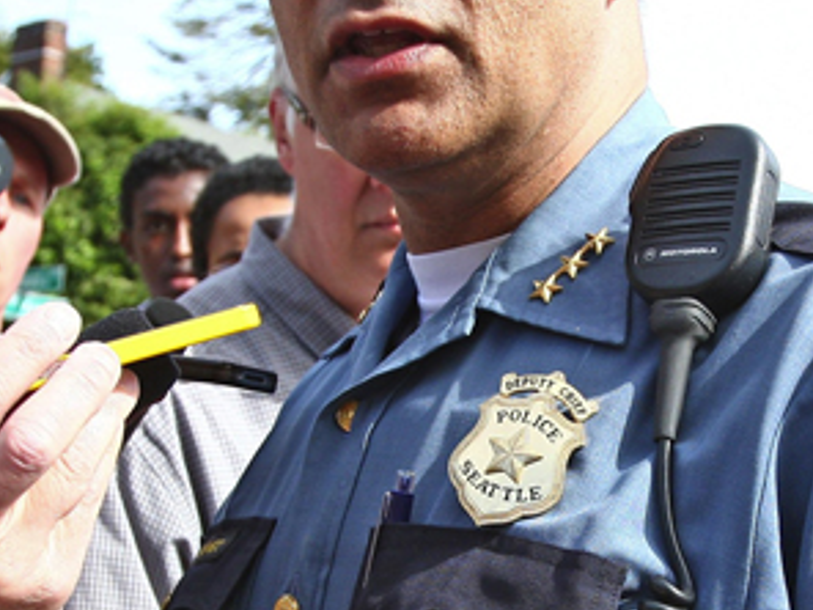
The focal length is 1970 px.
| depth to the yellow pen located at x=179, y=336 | 79.7cm |
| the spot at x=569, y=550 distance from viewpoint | 72.7cm |
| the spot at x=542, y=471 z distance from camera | 75.3cm |
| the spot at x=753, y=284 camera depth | 74.9cm |
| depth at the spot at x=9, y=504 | 72.2cm |
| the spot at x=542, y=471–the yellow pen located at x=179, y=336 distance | 15.6cm |
